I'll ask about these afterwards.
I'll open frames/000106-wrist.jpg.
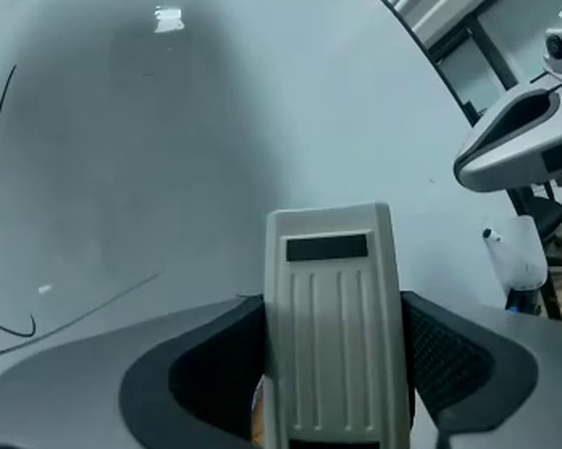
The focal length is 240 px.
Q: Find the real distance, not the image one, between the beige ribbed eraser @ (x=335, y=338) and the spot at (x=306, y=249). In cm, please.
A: 3.3 cm
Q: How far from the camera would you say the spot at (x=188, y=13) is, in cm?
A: 20.1 cm
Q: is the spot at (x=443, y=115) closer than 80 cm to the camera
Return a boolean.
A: true
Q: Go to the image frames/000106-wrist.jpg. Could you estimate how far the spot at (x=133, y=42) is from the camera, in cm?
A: 17.7 cm
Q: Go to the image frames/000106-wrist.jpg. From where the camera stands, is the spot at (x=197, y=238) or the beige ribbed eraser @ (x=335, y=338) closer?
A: the beige ribbed eraser @ (x=335, y=338)
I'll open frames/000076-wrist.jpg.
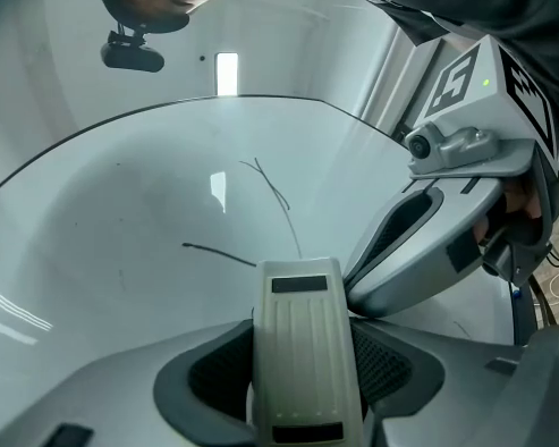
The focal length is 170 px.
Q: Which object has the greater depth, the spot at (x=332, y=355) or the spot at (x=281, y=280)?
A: the spot at (x=281, y=280)
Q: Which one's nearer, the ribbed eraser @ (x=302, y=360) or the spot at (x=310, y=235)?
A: the ribbed eraser @ (x=302, y=360)
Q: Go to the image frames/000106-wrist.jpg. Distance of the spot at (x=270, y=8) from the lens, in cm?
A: 24.5 cm
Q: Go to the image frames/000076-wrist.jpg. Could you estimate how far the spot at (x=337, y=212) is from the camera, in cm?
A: 19.4 cm
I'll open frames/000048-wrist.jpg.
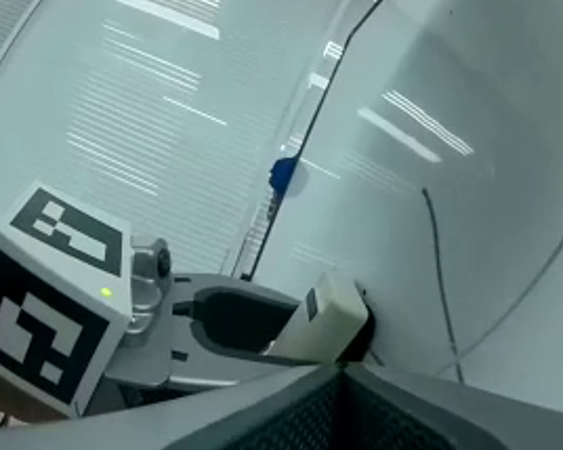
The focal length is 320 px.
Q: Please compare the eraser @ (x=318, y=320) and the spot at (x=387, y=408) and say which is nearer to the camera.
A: the spot at (x=387, y=408)
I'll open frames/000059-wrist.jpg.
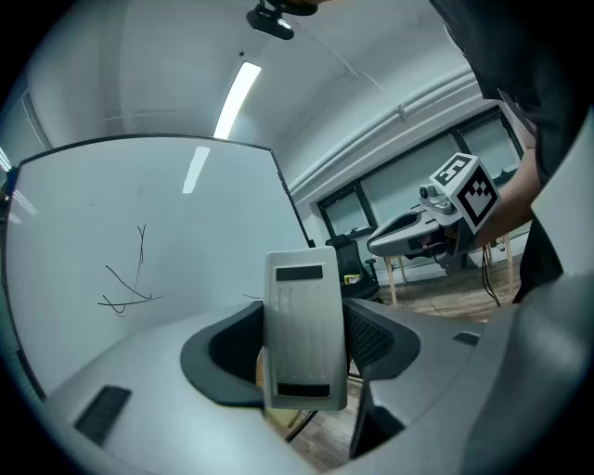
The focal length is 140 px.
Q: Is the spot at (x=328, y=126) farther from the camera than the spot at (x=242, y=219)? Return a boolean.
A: true
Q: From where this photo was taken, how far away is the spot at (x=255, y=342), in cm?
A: 7.1 cm
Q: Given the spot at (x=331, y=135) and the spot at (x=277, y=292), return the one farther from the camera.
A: the spot at (x=331, y=135)
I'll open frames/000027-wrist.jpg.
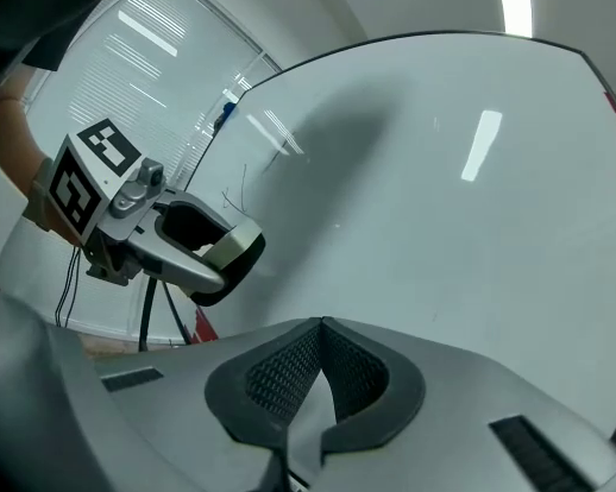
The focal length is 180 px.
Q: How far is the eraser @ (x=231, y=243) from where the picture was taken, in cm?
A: 16.1 cm
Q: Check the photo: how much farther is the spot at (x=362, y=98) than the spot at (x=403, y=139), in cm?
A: 6.0 cm
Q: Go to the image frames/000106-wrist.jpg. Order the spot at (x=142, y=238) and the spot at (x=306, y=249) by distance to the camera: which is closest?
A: the spot at (x=306, y=249)
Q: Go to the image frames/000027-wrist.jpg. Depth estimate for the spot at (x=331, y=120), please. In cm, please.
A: 28.7 cm
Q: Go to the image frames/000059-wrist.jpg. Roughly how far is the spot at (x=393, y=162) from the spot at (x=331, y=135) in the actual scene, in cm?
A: 100.5 cm
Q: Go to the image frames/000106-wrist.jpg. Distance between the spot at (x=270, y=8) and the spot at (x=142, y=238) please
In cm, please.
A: 30.6 cm
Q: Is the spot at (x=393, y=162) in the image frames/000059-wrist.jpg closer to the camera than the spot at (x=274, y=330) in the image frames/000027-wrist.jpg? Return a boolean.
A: false
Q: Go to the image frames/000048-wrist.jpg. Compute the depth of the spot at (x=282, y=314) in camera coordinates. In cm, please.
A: 21.8 cm
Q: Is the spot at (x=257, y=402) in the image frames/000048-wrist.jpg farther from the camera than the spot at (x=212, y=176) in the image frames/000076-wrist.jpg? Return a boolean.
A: false
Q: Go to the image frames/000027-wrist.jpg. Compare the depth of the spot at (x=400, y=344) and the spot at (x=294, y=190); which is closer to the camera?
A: the spot at (x=400, y=344)
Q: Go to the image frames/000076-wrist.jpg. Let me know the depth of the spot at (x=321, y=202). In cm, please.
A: 19.9 cm
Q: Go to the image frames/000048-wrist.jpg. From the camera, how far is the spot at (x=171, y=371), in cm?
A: 12.9 cm
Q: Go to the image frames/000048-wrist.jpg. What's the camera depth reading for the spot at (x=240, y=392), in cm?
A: 8.4 cm
